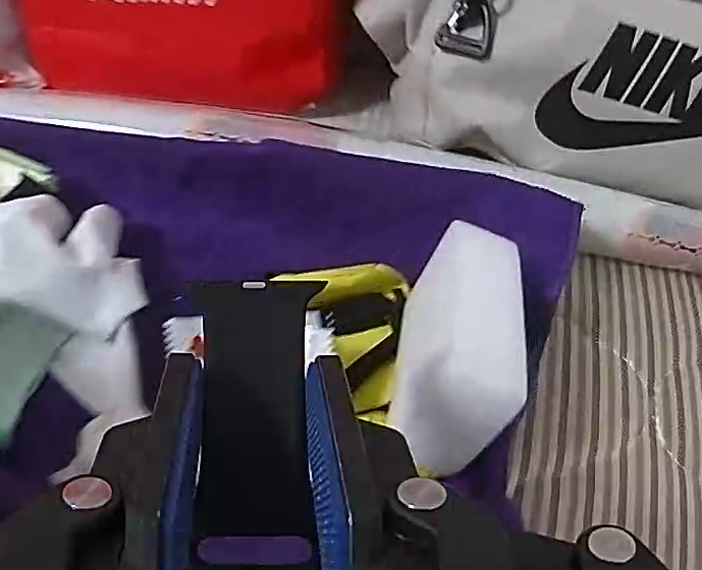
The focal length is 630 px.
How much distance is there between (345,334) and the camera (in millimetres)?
267

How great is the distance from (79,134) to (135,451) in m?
0.282

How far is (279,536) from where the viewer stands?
109 mm

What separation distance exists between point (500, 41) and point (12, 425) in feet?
0.988

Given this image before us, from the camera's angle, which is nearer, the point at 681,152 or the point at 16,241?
the point at 16,241

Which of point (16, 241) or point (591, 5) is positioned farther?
point (591, 5)

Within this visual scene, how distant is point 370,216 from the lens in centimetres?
30.2

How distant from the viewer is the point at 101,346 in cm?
25.1

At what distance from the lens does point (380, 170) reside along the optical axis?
0.300m

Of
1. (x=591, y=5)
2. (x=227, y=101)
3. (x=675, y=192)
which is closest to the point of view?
(x=591, y=5)

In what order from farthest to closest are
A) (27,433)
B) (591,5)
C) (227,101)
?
1. (227,101)
2. (591,5)
3. (27,433)

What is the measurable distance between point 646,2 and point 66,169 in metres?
0.334

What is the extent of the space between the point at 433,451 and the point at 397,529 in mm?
131

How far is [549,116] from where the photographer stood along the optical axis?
319mm

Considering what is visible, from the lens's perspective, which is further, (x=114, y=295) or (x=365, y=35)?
(x=365, y=35)

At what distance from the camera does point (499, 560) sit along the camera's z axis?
0.237ft

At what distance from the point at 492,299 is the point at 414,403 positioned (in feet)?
0.144

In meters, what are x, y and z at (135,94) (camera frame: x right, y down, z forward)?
(-0.149, -0.132, 0.404)

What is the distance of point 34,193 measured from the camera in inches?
11.67

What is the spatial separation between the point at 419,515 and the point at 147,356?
0.641 ft

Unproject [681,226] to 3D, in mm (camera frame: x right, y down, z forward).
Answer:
(182, -27, 310)

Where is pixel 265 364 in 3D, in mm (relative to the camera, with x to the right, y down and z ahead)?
(-17, 16, 127)

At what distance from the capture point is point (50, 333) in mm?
253
